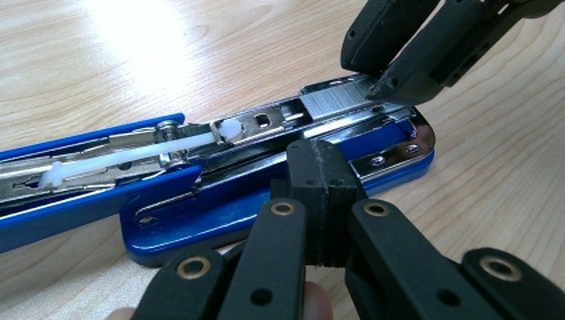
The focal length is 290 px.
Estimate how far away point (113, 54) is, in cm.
16.3
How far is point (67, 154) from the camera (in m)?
0.087
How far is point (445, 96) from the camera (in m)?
0.167
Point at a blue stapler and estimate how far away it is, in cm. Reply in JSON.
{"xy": [167, 172], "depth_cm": 8.8}
